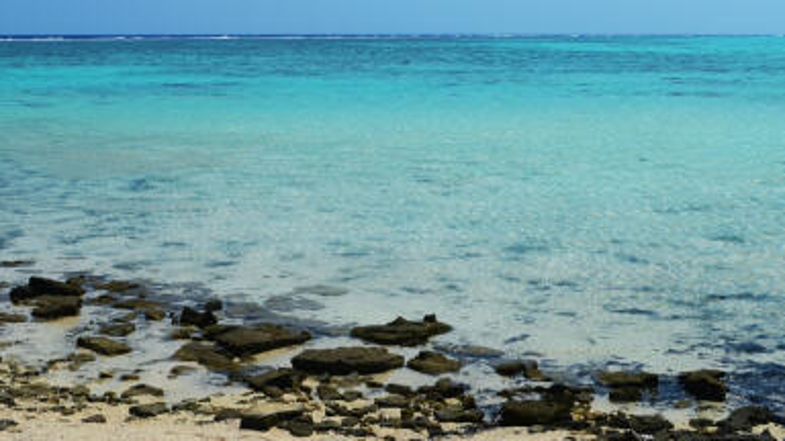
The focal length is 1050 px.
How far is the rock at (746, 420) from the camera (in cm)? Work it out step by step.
Edges: (719, 427), (770, 410)
True span: about 32.2 cm
Span in the image = sqrt((770 - 719)^2 + (427 - 410)^2) = 54 px
Distance from the camera = focal length * true span / span in the image = 1050 * 32.2 / 54 = 626.1 cm
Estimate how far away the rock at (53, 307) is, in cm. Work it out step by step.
Edges: (31, 310), (82, 307)
True span: about 42.8 cm
Span in the image = sqrt((82 - 31)^2 + (310 - 307)^2) = 51 px
Distance from the camera = focal length * true span / span in the image = 1050 * 42.8 / 51 = 881.2 cm
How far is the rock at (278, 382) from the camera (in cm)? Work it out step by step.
Edges: (245, 381), (304, 377)
True span: about 40.1 cm
Span in the image = sqrt((304 - 245)^2 + (381 - 377)^2) = 59 px
Distance from the camera = focal length * true span / span in the image = 1050 * 40.1 / 59 = 713.6 cm
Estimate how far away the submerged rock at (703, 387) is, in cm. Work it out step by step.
Edges: (679, 383), (728, 387)
True span: about 32.2 cm
Span in the image = sqrt((728 - 679)^2 + (387 - 383)^2) = 49 px
Distance from the camera = focal length * true span / span in the image = 1050 * 32.2 / 49 = 690.0 cm
